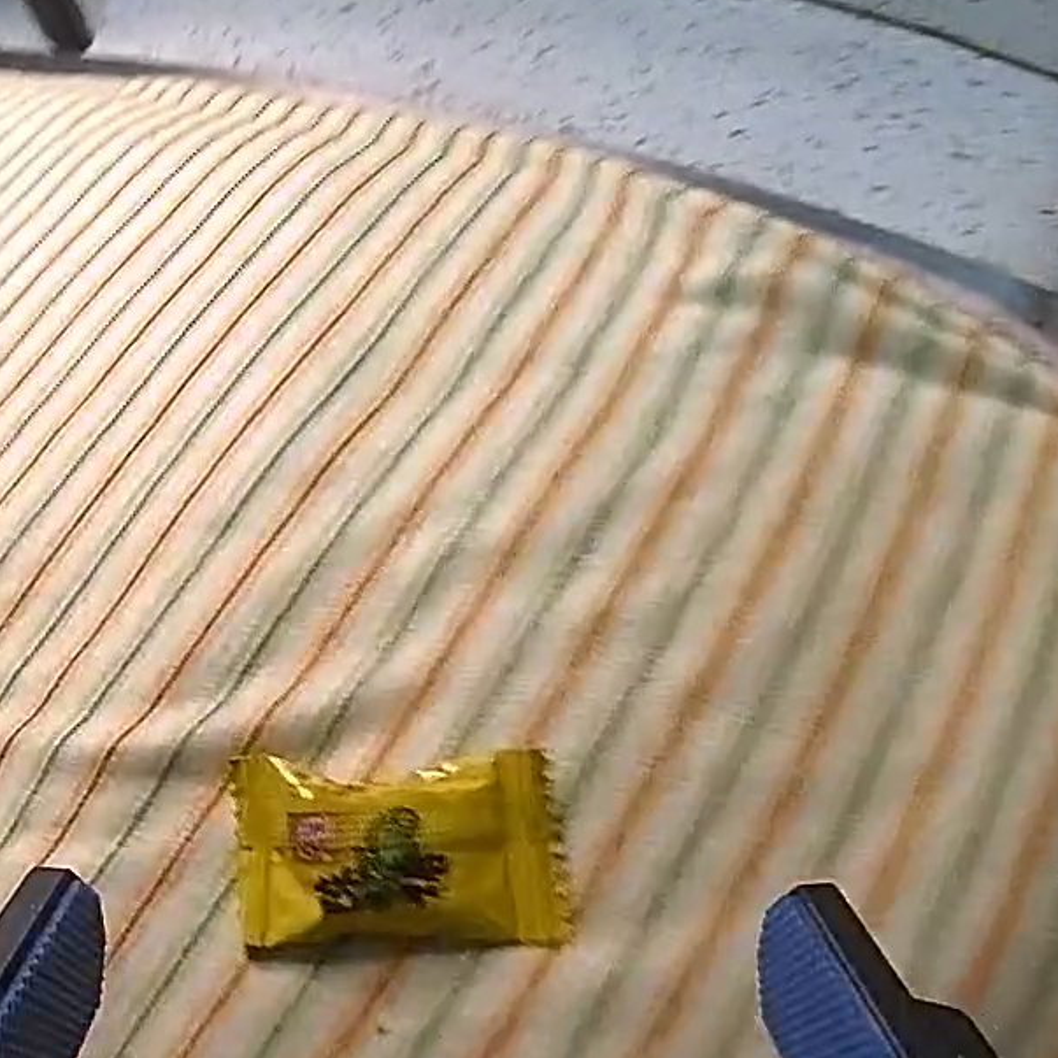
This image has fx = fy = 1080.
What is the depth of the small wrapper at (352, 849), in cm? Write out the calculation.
Real size ≈ 4.7 cm
Edges: (239, 852), (558, 846)
Size in the image = sqrt((558 - 239)^2 + (852 - 846)^2) = 319 px
Distance = focal length * real size / size in the image = 1080 * 4.7 / 319 = 15.9 cm
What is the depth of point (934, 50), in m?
0.261
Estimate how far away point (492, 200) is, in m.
0.214
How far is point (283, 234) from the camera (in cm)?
21.9
